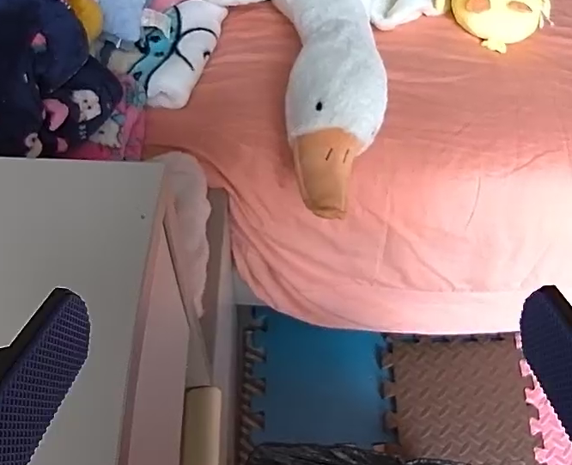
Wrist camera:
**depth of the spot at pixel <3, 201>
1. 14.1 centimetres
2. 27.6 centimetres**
2.

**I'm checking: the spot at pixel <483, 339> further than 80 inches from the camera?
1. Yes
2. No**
2.

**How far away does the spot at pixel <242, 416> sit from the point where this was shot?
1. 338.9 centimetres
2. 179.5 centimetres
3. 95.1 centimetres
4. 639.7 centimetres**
3.

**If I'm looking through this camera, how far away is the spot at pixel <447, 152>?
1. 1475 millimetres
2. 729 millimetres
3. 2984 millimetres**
2.

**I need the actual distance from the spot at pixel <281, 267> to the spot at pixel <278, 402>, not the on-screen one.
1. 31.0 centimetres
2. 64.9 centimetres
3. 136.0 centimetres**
1.

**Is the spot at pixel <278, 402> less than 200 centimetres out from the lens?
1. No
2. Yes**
2.

